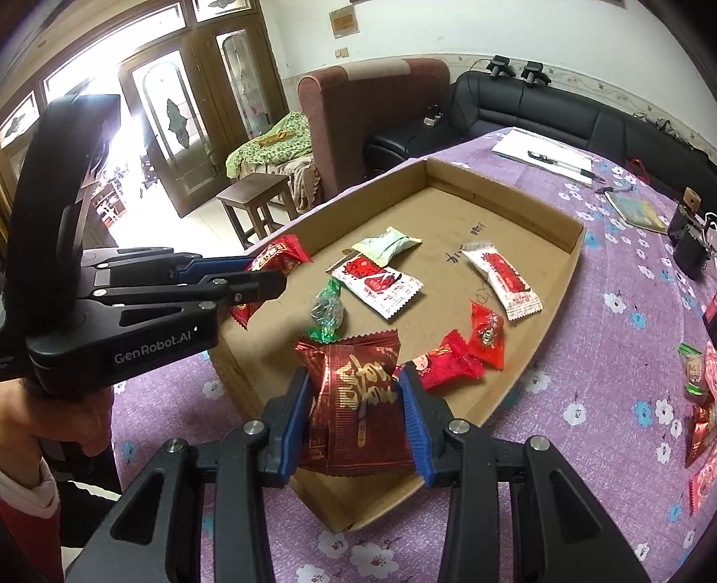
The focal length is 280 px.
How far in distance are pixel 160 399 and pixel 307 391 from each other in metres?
0.171

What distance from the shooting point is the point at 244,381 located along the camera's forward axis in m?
0.177

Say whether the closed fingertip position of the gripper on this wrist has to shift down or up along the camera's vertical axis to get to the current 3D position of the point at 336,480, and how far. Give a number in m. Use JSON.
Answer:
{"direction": "down", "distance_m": 0.066}

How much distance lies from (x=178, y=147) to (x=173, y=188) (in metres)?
0.440

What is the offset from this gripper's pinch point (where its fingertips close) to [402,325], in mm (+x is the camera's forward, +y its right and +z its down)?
(64, 31, -20)

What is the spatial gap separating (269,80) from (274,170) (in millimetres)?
1780

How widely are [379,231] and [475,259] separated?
0.105m

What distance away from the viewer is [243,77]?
2.039m

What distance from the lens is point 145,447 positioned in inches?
5.80

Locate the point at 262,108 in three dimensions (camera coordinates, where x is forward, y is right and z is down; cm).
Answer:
(244.2, -107.9, -220.0)

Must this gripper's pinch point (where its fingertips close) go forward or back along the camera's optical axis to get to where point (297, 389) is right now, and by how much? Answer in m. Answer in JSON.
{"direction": "back", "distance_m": 0.031}

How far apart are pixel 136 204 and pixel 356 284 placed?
4.347 metres

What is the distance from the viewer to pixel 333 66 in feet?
3.006

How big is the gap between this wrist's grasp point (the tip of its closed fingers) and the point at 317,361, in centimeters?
2.7

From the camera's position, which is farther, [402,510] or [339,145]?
[339,145]

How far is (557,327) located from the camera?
17.1cm

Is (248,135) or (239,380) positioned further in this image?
(248,135)

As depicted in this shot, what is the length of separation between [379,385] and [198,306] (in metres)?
0.081

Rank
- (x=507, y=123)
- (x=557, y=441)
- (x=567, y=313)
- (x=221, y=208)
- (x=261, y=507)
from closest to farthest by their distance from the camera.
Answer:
1. (x=261, y=507)
2. (x=557, y=441)
3. (x=567, y=313)
4. (x=507, y=123)
5. (x=221, y=208)

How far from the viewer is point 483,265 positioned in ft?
0.654

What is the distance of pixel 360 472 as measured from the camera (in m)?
0.097

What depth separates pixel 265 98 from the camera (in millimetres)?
2375

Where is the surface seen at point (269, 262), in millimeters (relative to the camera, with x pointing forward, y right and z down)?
(162, -53, -24)

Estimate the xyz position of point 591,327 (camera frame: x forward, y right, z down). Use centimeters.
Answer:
(16.2, 19.0, 2.1)

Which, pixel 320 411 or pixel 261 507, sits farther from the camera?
pixel 320 411

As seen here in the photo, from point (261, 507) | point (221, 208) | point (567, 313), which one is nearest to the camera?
point (261, 507)

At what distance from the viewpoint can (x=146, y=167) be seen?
258.3 cm
